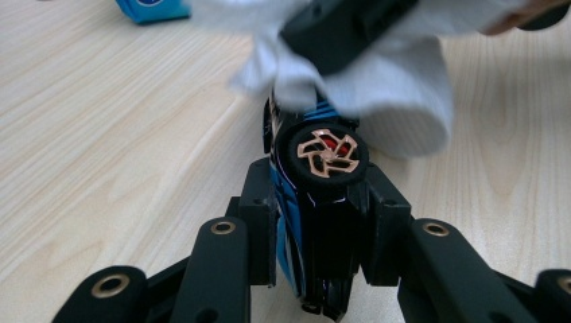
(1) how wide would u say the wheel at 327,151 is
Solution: 1.9cm
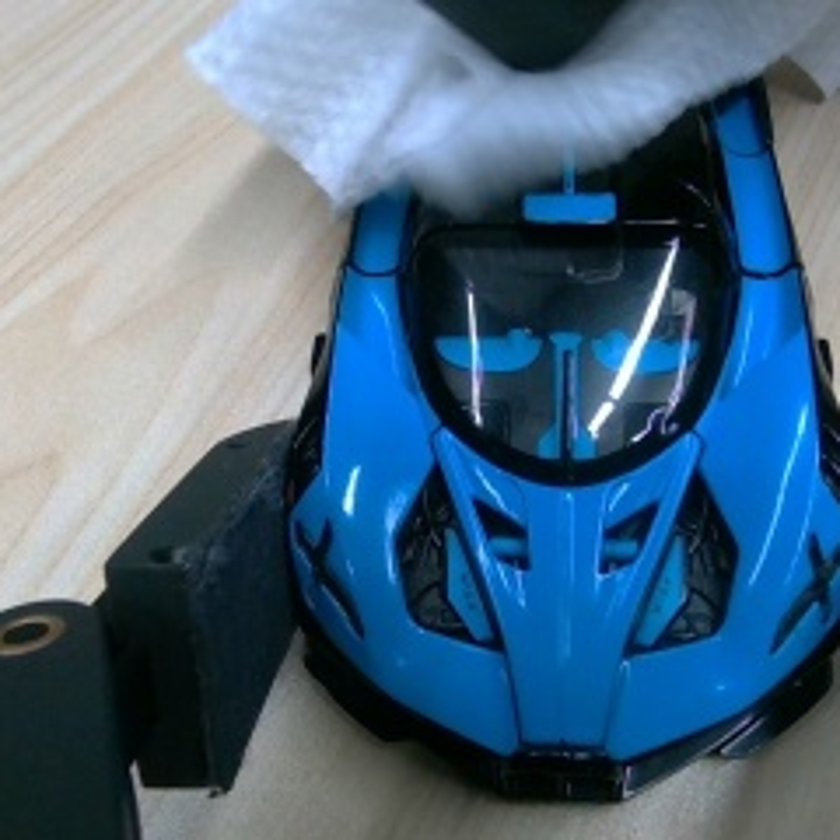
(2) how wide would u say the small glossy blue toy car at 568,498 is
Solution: 6.1cm
